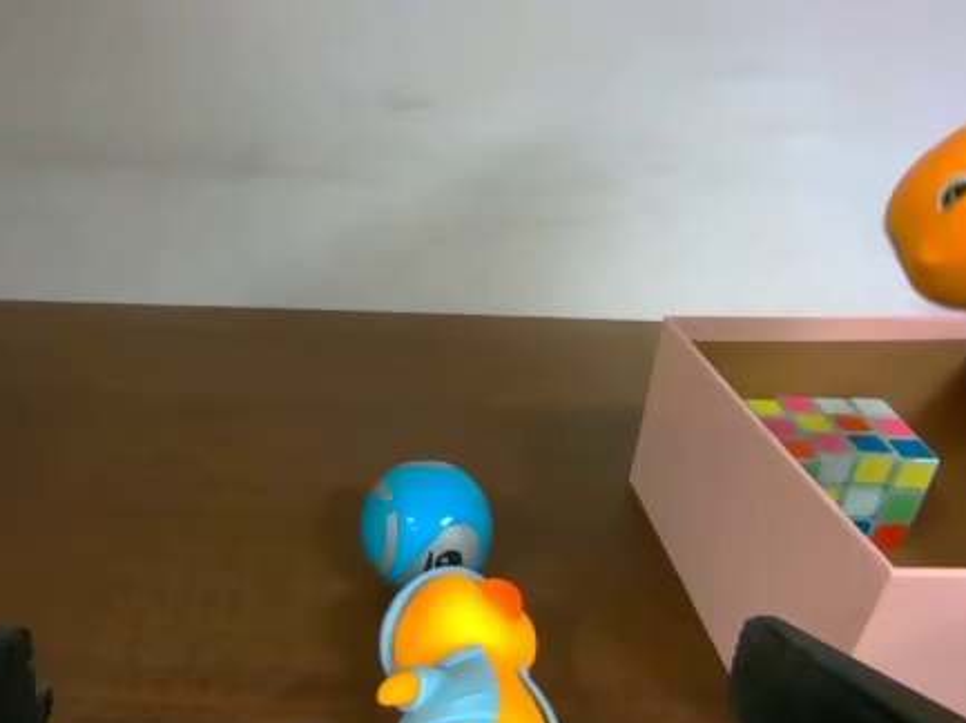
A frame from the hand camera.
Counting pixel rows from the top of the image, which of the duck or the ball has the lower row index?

The ball.

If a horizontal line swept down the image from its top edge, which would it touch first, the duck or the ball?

The ball.

